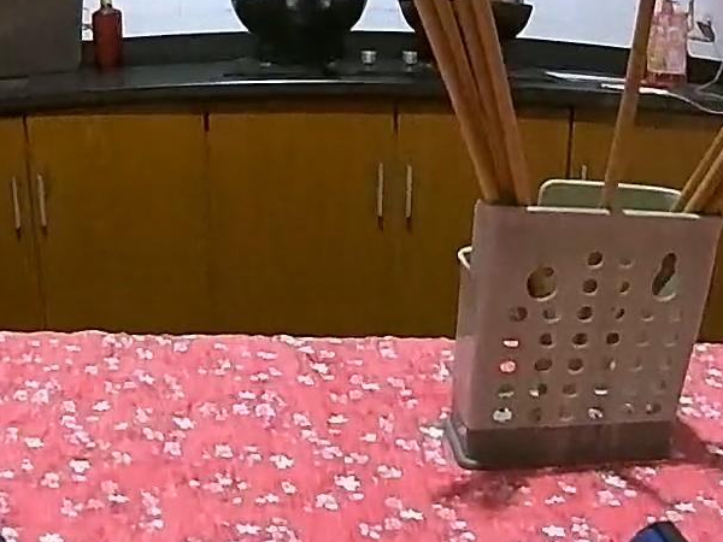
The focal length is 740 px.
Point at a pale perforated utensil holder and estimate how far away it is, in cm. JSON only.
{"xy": [582, 307], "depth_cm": 35.4}
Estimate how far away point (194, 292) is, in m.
1.553
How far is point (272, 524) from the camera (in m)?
0.342
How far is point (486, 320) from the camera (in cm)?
35.8
